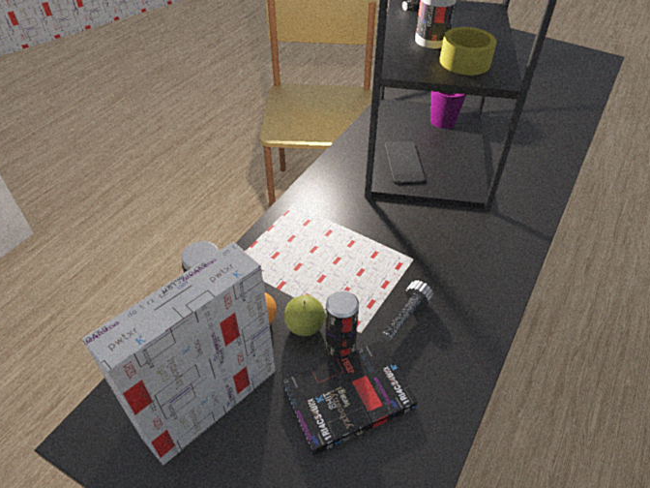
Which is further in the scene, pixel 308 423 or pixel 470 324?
pixel 470 324

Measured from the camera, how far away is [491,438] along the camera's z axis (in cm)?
167.3

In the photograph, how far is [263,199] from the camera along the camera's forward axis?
8.000 ft

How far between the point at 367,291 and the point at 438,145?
1.597 ft

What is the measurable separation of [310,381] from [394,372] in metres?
0.138

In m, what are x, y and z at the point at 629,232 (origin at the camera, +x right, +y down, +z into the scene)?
(1.354, -0.049, 2.301)

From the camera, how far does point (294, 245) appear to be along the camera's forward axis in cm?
109.4

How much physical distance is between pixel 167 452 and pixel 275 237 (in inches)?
18.63

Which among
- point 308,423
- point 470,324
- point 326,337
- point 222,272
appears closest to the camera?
point 222,272

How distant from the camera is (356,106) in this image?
2.145 metres

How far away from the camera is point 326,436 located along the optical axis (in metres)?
0.797

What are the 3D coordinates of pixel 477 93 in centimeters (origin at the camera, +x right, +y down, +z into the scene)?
(28.3, -28.0, 97.2)

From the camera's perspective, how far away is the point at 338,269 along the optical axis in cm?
104.9

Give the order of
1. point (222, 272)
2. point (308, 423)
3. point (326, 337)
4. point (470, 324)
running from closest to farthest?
point (222, 272) < point (308, 423) < point (326, 337) < point (470, 324)

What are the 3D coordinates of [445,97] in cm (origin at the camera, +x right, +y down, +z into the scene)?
(29.2, -35.6, 127.3)

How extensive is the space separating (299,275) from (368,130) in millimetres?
516

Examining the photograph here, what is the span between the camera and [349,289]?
1.015 meters

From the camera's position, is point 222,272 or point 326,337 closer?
point 222,272

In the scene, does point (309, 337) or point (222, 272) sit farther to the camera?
point (309, 337)

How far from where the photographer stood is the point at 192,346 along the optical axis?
0.681m

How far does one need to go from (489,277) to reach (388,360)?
0.977 ft

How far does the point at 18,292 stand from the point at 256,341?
166.8 cm

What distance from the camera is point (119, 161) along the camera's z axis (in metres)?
2.625
